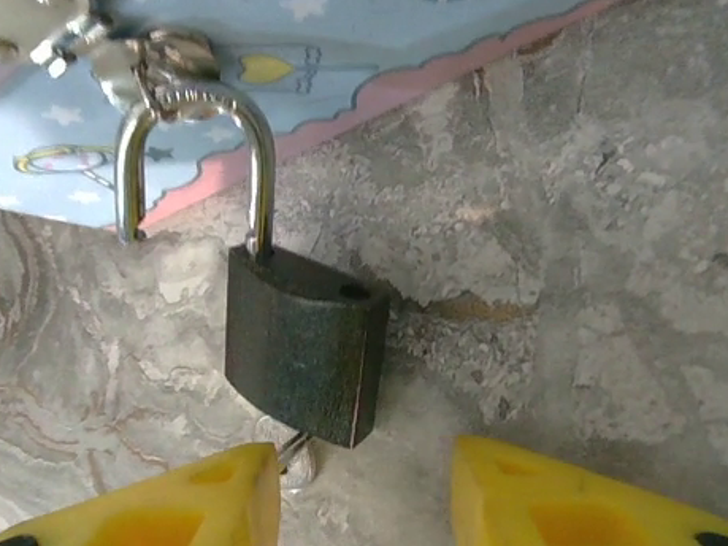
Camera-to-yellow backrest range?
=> Not in this picture
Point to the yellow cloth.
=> No yellow cloth in this image
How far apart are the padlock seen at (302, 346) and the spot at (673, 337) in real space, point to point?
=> Roughly 5.5 centimetres
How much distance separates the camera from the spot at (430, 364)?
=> Roughly 11.1 centimetres
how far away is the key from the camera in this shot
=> Roughly 12.6 centimetres
